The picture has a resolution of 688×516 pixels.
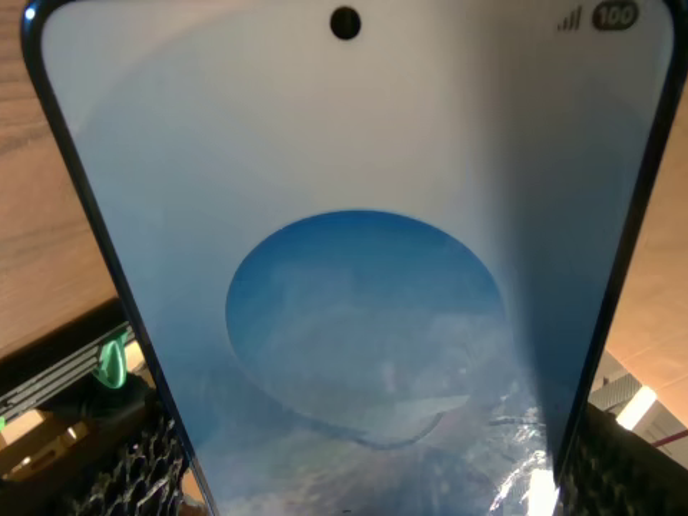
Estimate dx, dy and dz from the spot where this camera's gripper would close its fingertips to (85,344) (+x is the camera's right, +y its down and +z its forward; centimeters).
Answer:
(-20.2, 3.2, 27.2)

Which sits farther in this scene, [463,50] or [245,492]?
[245,492]

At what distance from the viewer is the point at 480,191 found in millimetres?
59

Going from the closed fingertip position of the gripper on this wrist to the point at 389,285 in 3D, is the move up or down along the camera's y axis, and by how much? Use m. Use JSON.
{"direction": "up", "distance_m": 0.030}

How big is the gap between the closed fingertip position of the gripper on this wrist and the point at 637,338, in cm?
89.2

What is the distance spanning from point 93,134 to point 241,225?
0.069 ft

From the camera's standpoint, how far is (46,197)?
0.759 feet

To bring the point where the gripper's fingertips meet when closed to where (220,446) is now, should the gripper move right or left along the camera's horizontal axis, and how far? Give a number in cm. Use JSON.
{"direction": "left", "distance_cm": 2.9}

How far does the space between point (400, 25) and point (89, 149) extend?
0.136 feet

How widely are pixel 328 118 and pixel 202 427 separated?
0.060 m

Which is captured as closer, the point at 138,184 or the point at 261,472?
the point at 138,184

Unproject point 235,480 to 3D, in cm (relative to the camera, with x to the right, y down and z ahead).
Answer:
(-2.1, 4.4, 9.2)

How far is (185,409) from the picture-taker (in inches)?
3.28

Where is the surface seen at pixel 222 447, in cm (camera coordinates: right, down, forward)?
(-2.2, 3.5, 8.8)

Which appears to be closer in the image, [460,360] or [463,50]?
[463,50]

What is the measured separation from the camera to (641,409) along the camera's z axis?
97.36 inches

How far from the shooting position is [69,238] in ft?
0.896

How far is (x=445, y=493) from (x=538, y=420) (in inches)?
1.01

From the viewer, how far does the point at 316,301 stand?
0.230ft

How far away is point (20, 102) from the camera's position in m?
0.182

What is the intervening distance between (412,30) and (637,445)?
6.8cm

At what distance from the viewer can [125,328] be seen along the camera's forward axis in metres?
0.390

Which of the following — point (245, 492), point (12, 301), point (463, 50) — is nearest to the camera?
point (463, 50)

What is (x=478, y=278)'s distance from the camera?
66 mm

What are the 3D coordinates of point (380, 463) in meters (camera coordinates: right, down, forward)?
(0.007, 0.038, 0.086)

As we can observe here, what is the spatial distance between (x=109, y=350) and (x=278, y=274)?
382 mm

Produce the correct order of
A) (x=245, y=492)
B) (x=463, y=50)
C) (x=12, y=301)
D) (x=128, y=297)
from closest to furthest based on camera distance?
(x=463, y=50) < (x=128, y=297) < (x=245, y=492) < (x=12, y=301)
